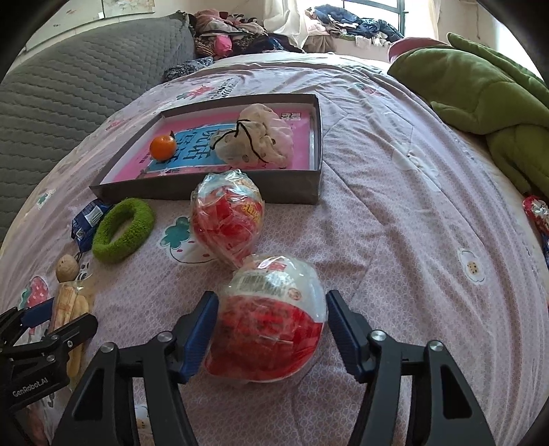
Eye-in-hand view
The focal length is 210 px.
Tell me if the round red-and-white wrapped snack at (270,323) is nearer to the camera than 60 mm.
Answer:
no
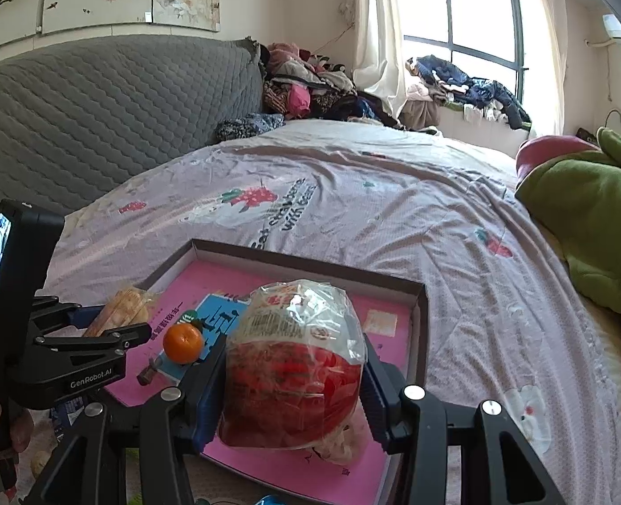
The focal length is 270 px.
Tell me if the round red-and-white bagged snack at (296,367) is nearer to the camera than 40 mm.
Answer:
no
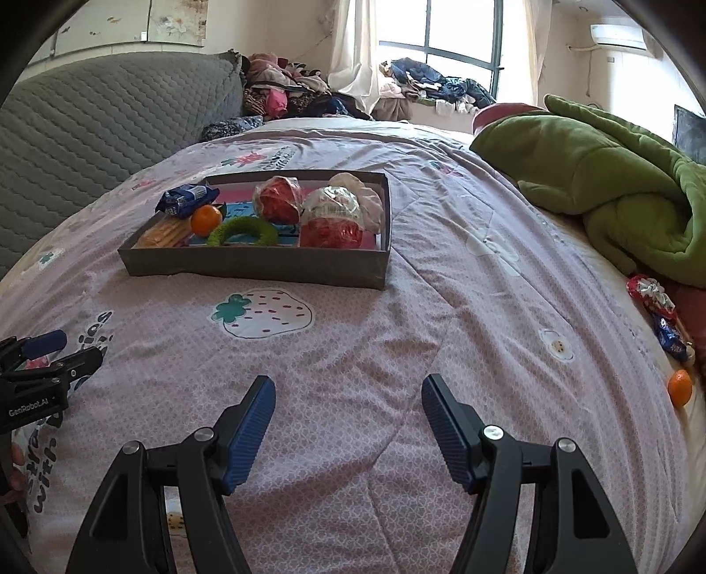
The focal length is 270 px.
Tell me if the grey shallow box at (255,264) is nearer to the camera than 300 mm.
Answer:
yes
